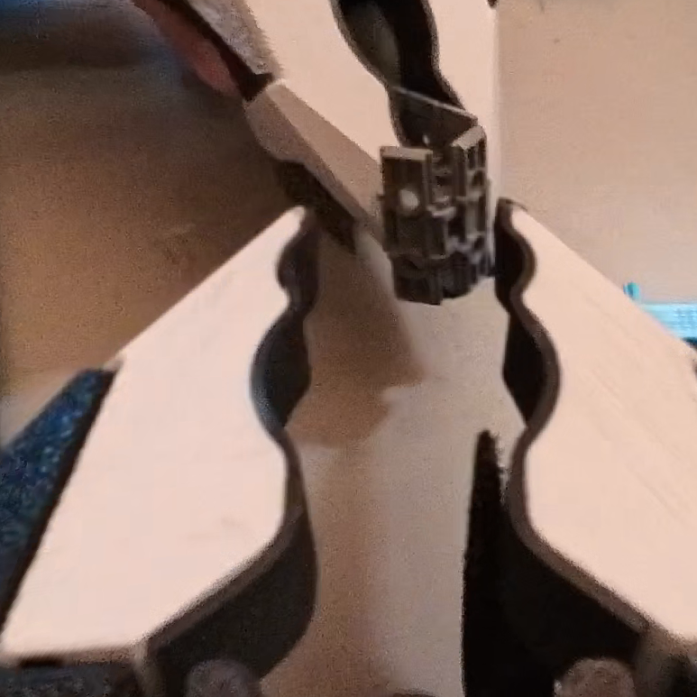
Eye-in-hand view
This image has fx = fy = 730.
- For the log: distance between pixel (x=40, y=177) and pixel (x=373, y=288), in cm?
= 11.5
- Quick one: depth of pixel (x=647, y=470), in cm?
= 7.7
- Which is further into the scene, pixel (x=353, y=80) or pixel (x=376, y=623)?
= pixel (x=376, y=623)
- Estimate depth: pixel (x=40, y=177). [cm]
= 24.2
